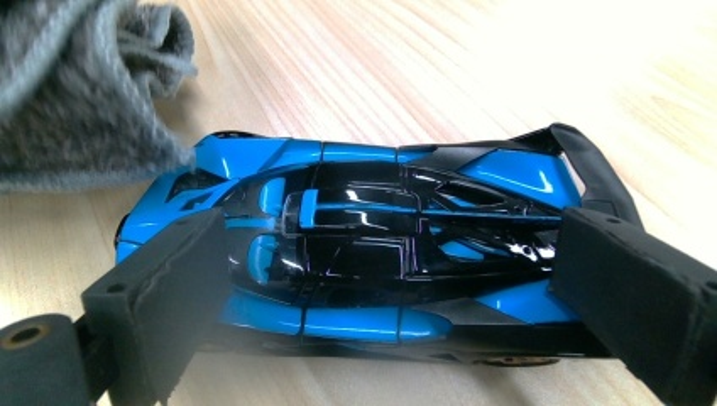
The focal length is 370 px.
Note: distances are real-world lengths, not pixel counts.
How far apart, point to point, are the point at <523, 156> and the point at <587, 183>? 0.020 m
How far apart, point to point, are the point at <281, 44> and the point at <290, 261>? 0.132 m
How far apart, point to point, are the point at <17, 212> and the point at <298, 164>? 0.113 m
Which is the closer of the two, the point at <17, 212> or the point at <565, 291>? The point at <565, 291>
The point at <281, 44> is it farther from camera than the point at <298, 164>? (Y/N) Y
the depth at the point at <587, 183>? 0.095 m
